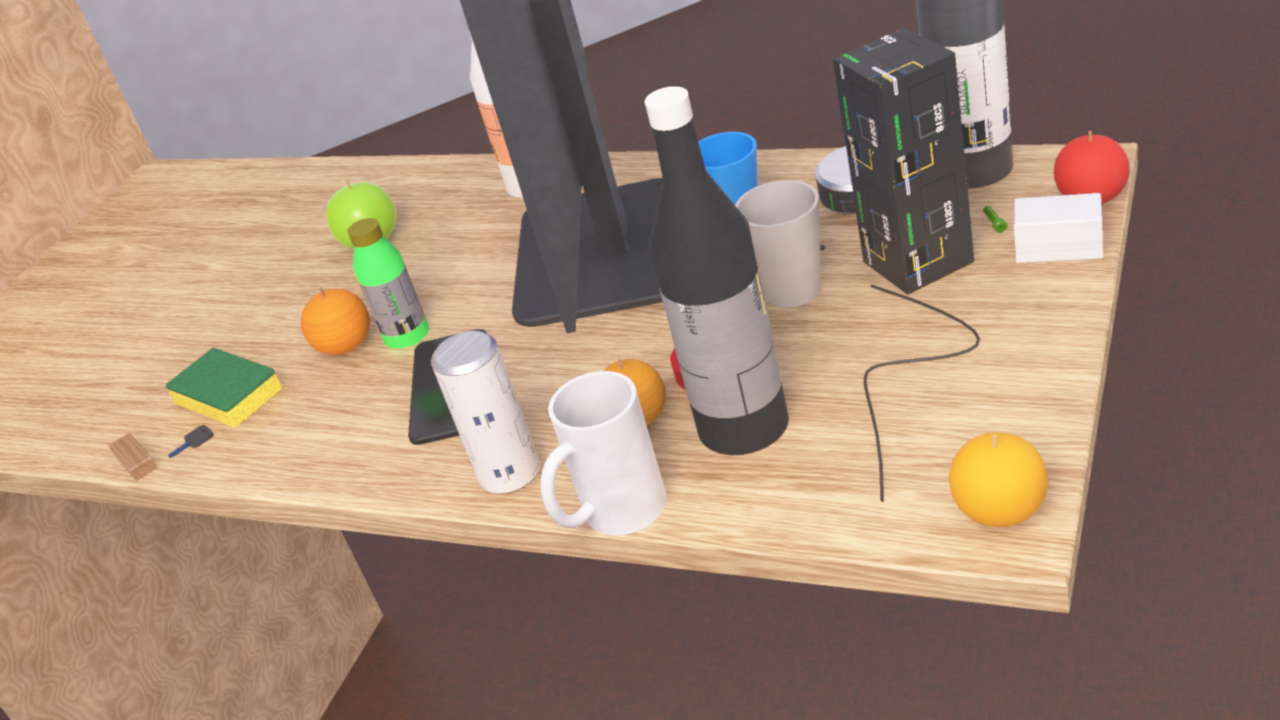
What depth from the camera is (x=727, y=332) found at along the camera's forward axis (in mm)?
1019

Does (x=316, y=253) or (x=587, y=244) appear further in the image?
(x=316, y=253)

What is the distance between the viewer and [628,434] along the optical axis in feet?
3.29

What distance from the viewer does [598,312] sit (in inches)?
50.67

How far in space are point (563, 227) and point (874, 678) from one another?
1128 millimetres

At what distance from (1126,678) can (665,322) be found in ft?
3.48

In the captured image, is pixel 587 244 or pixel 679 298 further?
pixel 587 244

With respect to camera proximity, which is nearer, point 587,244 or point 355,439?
point 355,439

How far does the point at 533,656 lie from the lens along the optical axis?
221.1 cm

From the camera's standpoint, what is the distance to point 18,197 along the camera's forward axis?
1619 mm

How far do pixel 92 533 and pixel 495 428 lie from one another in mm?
909

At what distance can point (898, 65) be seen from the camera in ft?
3.62

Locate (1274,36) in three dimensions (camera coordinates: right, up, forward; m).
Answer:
(1.489, 0.759, 3.212)

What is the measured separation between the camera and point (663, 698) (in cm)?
208.6

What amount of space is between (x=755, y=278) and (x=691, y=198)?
8.7 centimetres

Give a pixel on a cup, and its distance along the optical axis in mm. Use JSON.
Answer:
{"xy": [786, 241], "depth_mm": 1179}

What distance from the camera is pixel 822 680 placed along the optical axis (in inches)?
80.56

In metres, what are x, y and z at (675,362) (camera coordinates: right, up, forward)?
(0.030, -0.002, 1.175)
